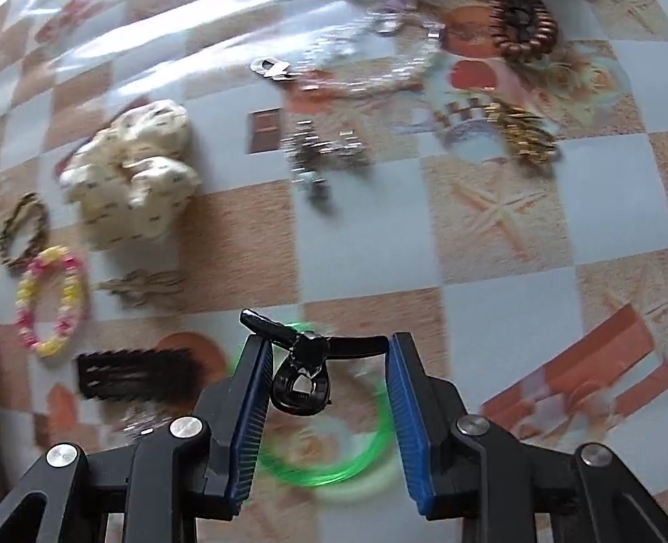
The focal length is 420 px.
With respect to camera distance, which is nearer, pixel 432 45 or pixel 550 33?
pixel 550 33

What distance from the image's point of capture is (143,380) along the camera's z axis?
0.680ft

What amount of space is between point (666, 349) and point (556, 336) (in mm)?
67

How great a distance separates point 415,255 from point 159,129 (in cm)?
15.1

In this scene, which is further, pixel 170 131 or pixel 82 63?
pixel 82 63

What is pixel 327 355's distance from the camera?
118mm

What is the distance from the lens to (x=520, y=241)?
186 mm

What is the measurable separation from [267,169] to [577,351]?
0.595 ft

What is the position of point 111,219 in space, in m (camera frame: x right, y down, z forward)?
(-0.110, -0.024, 0.187)

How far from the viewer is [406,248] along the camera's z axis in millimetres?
197

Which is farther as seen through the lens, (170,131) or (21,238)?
(21,238)

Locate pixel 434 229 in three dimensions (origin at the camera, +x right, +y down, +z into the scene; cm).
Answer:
(4.8, -1.9, 19.6)

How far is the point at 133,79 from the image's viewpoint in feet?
0.819

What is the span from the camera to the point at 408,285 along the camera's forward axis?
19.4cm

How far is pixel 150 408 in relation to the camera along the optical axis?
0.210 m

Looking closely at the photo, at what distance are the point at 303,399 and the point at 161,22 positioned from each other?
0.283 meters

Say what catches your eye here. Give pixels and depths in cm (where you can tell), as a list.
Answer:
- green bangle (338, 467)
- black hair clip (304, 370): 11.8 cm
- wooden bead bracelet (527, 22)

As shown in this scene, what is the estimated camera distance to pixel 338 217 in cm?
20.6
